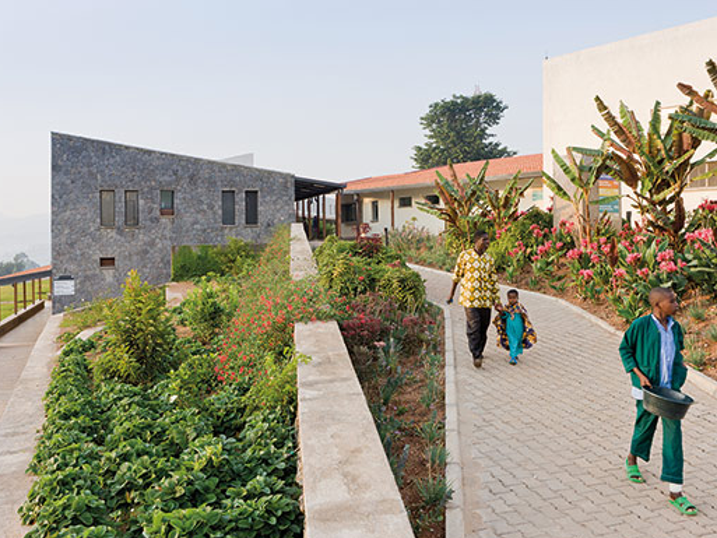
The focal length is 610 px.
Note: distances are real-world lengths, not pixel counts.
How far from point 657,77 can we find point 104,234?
21.6 m

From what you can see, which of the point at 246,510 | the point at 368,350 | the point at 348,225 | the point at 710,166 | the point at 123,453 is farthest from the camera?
the point at 348,225

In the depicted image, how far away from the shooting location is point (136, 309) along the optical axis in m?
8.16

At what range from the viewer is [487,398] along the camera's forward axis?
23.4 feet

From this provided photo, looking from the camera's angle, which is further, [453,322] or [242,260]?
[242,260]

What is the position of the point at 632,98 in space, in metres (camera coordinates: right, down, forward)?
(8.96, -5.58, 19.87)

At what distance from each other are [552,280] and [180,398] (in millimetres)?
9653

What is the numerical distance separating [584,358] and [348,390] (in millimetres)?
5177

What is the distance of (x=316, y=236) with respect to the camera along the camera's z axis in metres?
32.3

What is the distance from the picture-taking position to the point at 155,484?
4332 millimetres

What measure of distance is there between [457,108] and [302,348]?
50.7 meters

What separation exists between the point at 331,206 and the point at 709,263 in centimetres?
3634

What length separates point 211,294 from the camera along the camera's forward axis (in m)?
10.4

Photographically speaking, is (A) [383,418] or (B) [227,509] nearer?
(B) [227,509]

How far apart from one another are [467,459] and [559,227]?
1023 centimetres

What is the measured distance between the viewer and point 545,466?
5462 millimetres

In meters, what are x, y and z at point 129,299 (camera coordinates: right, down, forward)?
(-3.04, 0.41, 8.15)

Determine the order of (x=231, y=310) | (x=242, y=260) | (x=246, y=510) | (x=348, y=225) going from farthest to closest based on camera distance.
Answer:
(x=348, y=225)
(x=242, y=260)
(x=231, y=310)
(x=246, y=510)

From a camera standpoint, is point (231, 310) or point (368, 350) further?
point (231, 310)

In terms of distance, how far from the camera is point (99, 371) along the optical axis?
25.9ft

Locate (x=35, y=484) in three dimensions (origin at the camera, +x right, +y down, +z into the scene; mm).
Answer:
(-2460, 1640, 4705)

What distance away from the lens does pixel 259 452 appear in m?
4.74

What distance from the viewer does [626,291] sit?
1048 centimetres
